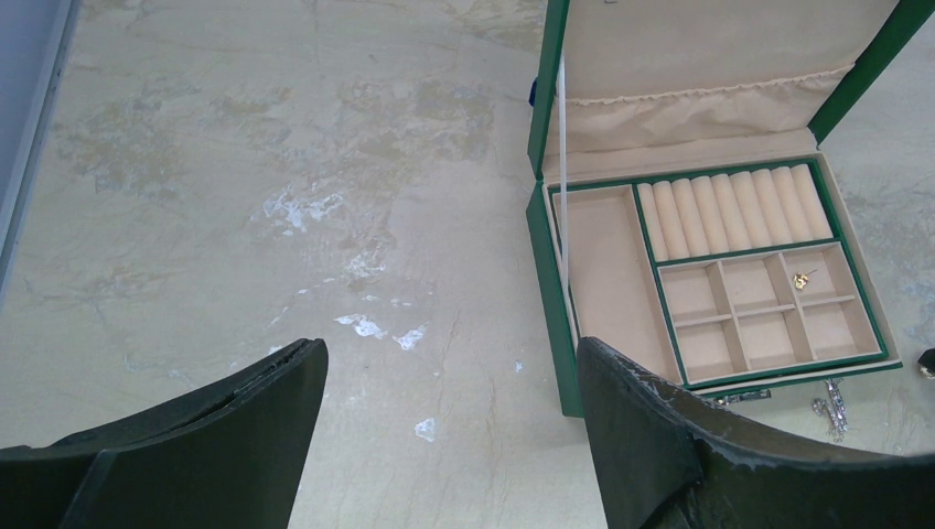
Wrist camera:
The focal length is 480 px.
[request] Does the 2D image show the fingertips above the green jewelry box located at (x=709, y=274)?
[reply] No.
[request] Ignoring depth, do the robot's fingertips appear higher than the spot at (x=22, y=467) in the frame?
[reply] Yes.
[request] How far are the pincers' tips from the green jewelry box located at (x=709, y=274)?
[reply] 26.8 centimeters away.
